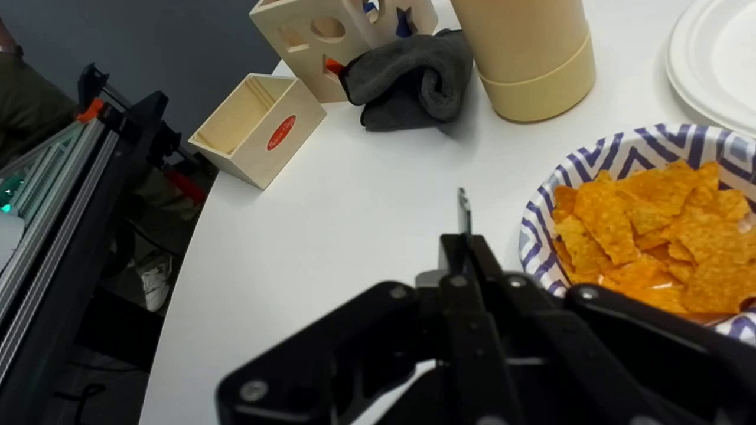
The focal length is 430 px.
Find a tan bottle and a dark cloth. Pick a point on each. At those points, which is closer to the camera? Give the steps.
Tan bottle: pixel (528, 34), depth ≈ 31.7 cm
Dark cloth: pixel (408, 77), depth ≈ 42.4 cm
Depths: 31.7 < 42.4
Closer to the camera: tan bottle
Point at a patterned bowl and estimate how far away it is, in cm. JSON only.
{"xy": [644, 148], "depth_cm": 28.4}
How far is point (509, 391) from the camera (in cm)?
7.6
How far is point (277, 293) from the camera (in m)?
0.42
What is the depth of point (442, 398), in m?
0.09
